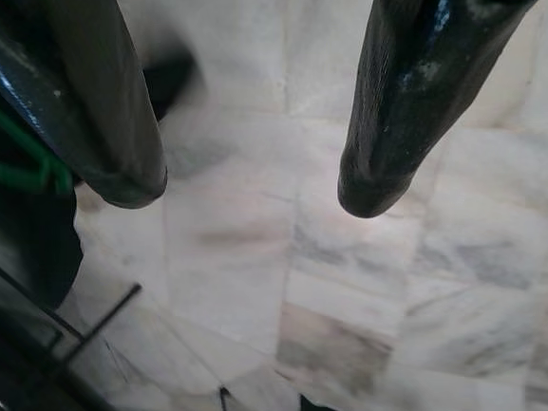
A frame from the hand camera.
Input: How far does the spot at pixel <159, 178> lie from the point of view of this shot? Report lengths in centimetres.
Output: 9.9
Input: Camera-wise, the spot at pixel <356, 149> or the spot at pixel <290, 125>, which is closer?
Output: spot at pixel <356, 149>
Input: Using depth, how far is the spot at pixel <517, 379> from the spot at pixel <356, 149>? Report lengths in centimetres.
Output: 111.6
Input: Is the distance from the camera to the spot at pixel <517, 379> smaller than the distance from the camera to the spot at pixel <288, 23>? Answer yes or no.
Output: No.
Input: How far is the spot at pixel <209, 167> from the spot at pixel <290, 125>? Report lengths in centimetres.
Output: 20.5
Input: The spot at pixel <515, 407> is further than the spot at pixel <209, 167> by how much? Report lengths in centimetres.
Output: 13.8
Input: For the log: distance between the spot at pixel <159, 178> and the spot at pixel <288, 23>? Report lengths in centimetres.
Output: 64.5
